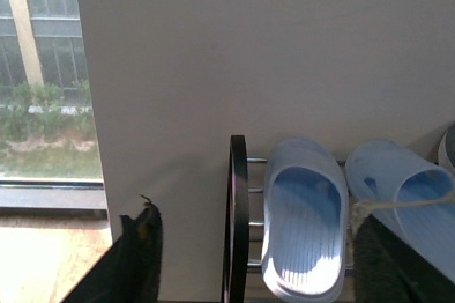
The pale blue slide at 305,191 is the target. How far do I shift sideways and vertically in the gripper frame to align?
10.1 cm right; 26.7 cm down.
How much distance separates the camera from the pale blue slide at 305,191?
~53.4 cm.
